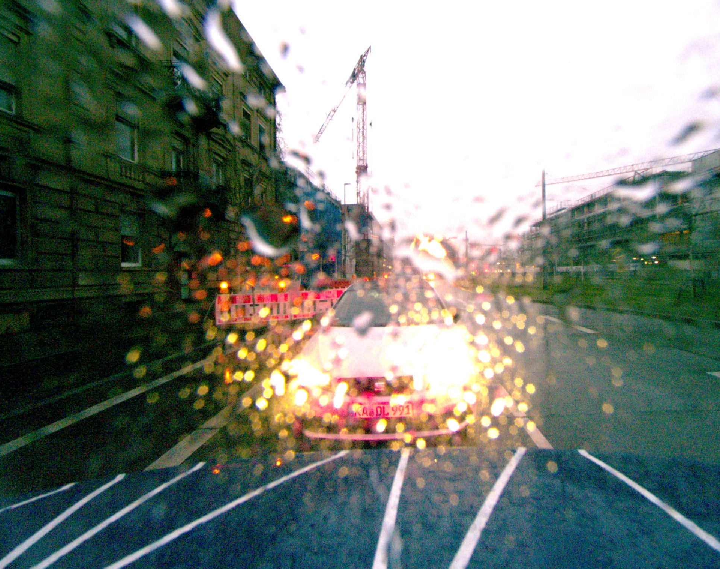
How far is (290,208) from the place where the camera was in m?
28.5

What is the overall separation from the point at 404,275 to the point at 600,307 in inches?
390

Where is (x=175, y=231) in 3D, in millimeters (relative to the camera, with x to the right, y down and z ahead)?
(-7744, -2332, 16129)

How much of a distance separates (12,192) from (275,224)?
15.8 m

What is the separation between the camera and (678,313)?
9.83 m

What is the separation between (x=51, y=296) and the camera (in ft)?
33.8

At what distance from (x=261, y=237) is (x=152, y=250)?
929 centimetres

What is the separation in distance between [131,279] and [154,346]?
4.88m

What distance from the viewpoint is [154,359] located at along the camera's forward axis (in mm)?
7776

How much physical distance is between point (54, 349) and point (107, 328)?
9.06 feet

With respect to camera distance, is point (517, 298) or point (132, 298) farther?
point (517, 298)

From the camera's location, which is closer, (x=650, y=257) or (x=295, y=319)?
(x=295, y=319)

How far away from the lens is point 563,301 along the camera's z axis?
46.9 feet

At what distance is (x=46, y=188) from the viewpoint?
10.1 metres

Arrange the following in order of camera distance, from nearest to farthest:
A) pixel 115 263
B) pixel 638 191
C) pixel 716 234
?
pixel 115 263 → pixel 716 234 → pixel 638 191

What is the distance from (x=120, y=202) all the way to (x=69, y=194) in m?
1.58

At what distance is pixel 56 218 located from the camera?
10414 mm

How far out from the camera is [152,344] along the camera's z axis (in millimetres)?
9254

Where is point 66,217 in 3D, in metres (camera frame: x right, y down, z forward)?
(-7.85, -1.87, 10.64)

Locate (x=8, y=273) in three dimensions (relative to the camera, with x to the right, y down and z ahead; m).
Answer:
(-8.07, -0.28, 9.33)

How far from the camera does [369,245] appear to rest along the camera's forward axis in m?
36.0

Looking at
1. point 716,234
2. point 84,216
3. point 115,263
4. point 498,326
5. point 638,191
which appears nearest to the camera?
point 498,326
